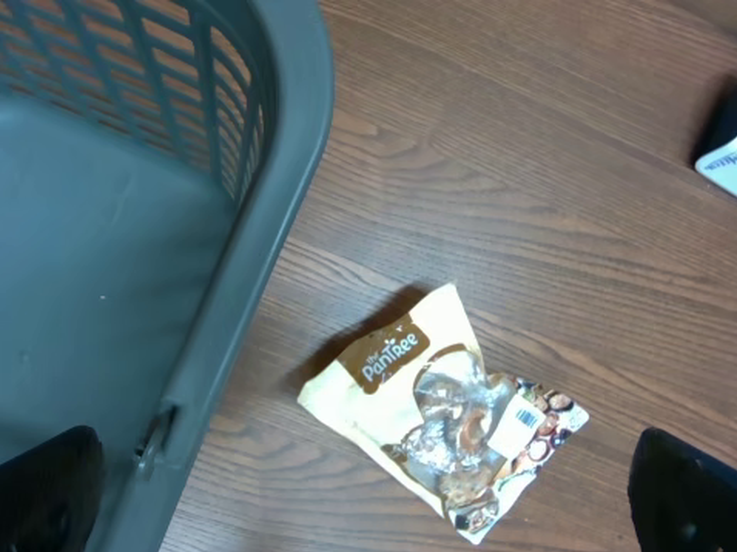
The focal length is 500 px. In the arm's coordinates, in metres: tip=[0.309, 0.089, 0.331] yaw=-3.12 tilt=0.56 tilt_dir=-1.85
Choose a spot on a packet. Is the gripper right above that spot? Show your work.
Packet: at (461, 429)
Where the gripper would land: (286, 348)
Offset right in the picture ~ 0.145 m
Offset up in the picture ~ -0.065 m
Picture right, in the arm's axes = (cos(yaw), sin(yaw)) = (cos(-3.12), sin(-3.12)) = (-1.000, -0.022)
Picture up, in the arm's axes = (-sin(yaw), cos(yaw)) = (0.022, -1.000)
Move = offset right * picture right + offset up * picture up = 0.145 * (-1.000, -0.022) + (-0.065) * (0.022, -1.000) = (-0.146, 0.062) m
Goal = tip + move = (0.309, 0.089) + (-0.146, 0.062) = (0.163, 0.151) m
Length of the move = sqrt((-0.146)**2 + 0.062**2) = 0.159 m
Lined up (within 0.02 m)? 0.159 >= 0.02, so no
